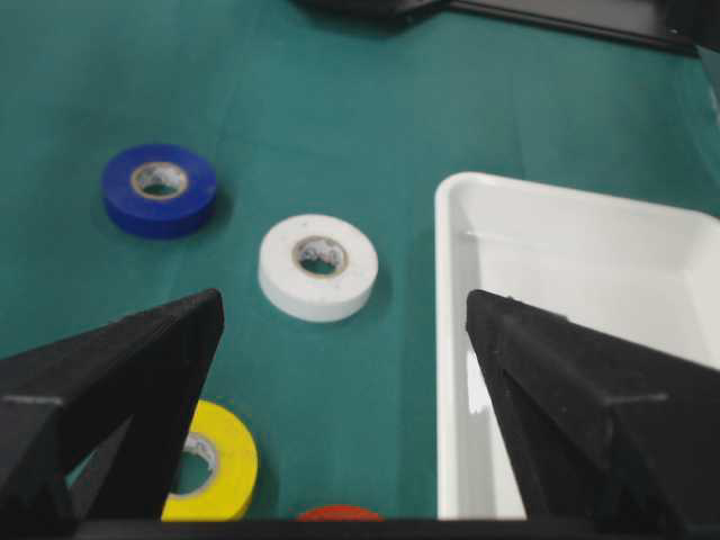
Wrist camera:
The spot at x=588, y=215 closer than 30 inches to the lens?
yes
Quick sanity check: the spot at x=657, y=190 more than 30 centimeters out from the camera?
yes
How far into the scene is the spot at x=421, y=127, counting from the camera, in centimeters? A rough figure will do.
The depth is 60 centimeters.
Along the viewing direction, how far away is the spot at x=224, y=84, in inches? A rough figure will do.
About 23 inches.
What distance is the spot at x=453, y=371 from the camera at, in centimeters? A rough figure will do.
It's roughly 39 centimeters from the lens.
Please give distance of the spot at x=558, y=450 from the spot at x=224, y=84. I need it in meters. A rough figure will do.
Just about 0.52 meters.
